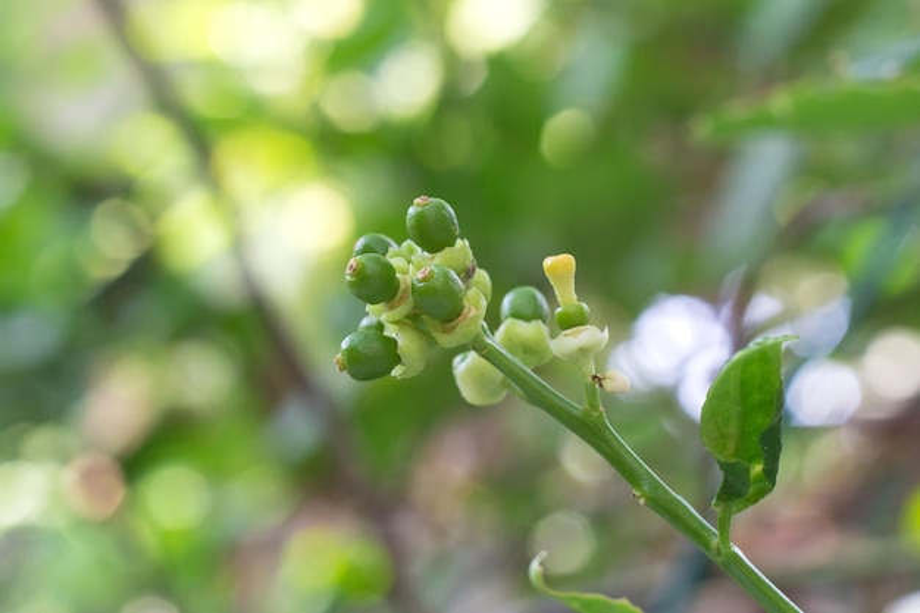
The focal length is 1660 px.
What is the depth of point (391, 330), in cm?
20.2
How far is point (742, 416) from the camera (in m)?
0.19
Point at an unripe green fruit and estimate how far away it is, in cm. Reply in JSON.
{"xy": [368, 355], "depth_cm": 19.8}
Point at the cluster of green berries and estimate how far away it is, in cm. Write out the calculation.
Location: (456, 307)
Edges: (347, 284), (606, 343)
Apparent size = √((606 − 347)² + (343 − 284)²) = 266 px
True size ≈ 3.2 cm
Depth = focal length × true size / apparent size = 1660 × 3.2 / 266 = 20.0 cm
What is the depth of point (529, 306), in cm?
21.5
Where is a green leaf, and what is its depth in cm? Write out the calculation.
Location: (745, 424)
Edges: (735, 513), (757, 340)
Apparent size = √((757 − 735)² + (513 − 340)²) = 174 px
True size ≈ 2.0 cm
Depth = focal length × true size / apparent size = 1660 × 2.0 / 174 = 19.1 cm
